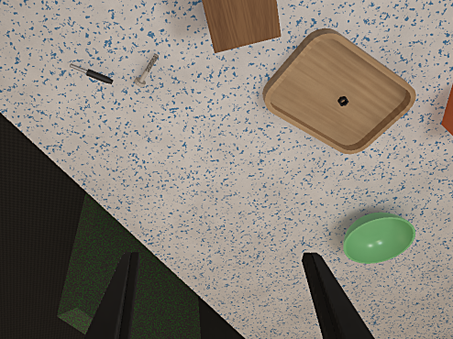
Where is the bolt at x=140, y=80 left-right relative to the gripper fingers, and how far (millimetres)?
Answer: 60 mm left
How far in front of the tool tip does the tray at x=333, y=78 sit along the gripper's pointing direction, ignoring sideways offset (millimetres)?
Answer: 302 mm
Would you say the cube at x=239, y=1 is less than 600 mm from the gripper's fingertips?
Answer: yes
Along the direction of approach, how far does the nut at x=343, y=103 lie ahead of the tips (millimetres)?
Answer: 301 mm
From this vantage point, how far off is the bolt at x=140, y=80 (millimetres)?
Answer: 414 mm
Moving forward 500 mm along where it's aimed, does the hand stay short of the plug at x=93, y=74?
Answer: no
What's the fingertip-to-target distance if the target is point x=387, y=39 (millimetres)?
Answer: 368 mm
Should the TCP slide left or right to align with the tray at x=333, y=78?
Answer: right
